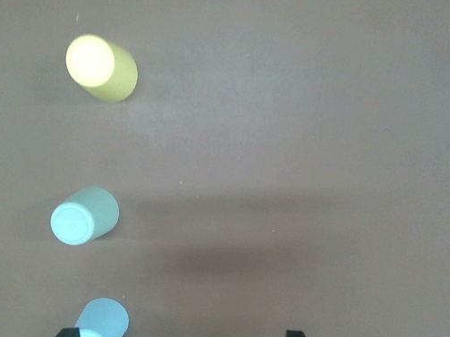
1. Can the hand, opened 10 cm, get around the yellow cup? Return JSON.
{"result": true}
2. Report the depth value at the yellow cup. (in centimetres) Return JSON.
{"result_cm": 39.1}
